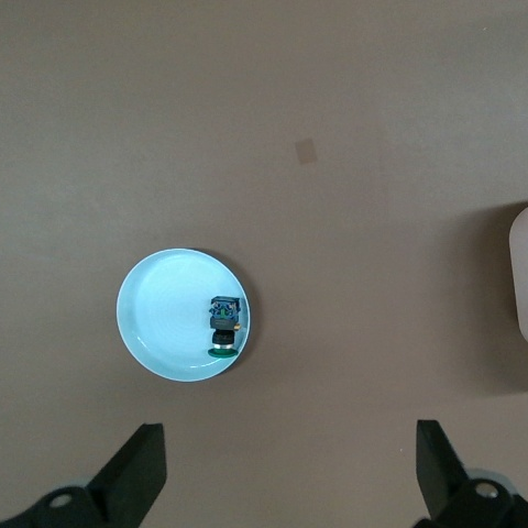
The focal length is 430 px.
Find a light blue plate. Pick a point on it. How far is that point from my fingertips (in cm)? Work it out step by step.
Where the fingertips would meet: pixel (293, 429), depth ~ 16.4 cm
Light blue plate: pixel (166, 294), depth ~ 59.0 cm
Forward = object depth - fingertip depth = 59.0 - 16.4 = 42.6 cm
Right of the fingertips ~ -20.3 cm
Down from the fingertips ~ -2.7 cm
Distance = sqrt(forward**2 + right**2 + down**2) = sqrt(42.6**2 + (-20.3)**2 + (-2.7)**2) = 47.3 cm
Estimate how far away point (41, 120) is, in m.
0.570
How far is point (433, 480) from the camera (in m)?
0.124
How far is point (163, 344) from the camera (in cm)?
60.1
